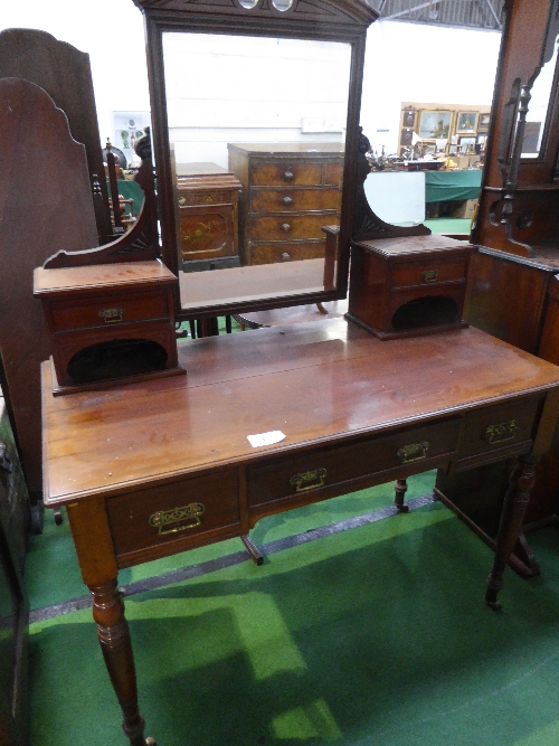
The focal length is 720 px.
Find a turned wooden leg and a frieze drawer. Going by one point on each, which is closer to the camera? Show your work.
Turned wooden leg: pixel (510, 523), depth ≈ 172.2 cm
Frieze drawer: pixel (351, 462), depth ≈ 141.7 cm
Compare the depths: 141.7 < 172.2
Answer: frieze drawer
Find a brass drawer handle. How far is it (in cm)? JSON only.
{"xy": [176, 518], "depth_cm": 129.0}
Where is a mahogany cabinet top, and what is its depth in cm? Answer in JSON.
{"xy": [101, 277], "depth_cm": 144.5}
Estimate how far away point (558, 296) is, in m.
1.776
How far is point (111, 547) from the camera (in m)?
1.249
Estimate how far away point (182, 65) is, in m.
1.477
